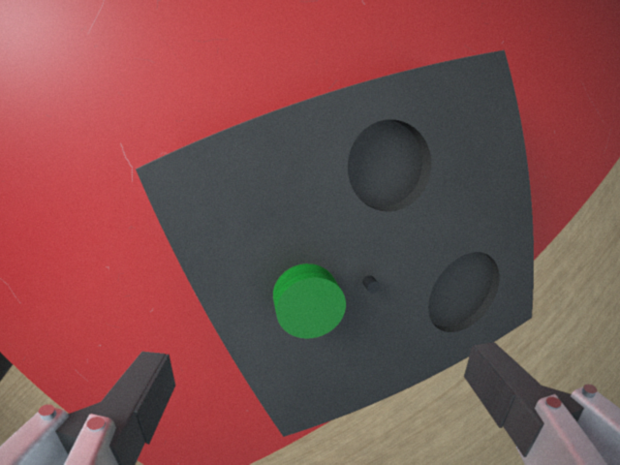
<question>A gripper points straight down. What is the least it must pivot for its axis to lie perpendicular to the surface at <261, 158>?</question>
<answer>~0 degrees.</answer>
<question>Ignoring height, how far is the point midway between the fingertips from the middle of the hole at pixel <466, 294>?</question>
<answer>~9.6 cm.</answer>
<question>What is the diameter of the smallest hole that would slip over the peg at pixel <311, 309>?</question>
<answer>~2.9 cm.</answer>
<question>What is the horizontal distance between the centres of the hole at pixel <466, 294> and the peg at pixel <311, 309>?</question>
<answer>~9.1 cm.</answer>
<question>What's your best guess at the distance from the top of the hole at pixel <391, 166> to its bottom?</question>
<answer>~0.9 cm.</answer>
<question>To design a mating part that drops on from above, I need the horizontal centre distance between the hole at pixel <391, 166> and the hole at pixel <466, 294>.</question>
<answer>~8.6 cm.</answer>
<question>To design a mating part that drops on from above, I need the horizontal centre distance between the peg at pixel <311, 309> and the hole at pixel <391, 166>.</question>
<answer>~6.8 cm.</answer>
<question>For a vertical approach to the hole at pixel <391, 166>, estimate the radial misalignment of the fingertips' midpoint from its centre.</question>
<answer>~6.9 cm.</answer>
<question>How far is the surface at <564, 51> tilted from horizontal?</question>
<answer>~0 degrees.</answer>
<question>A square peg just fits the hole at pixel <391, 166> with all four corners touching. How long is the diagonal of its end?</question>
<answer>~4.0 cm.</answer>
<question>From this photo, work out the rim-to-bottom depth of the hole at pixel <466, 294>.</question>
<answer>~0.7 cm.</answer>
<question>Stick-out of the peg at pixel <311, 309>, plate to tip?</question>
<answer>~1.4 cm.</answer>
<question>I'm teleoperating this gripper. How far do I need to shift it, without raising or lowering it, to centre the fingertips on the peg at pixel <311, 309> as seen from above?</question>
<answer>~0.5 cm.</answer>
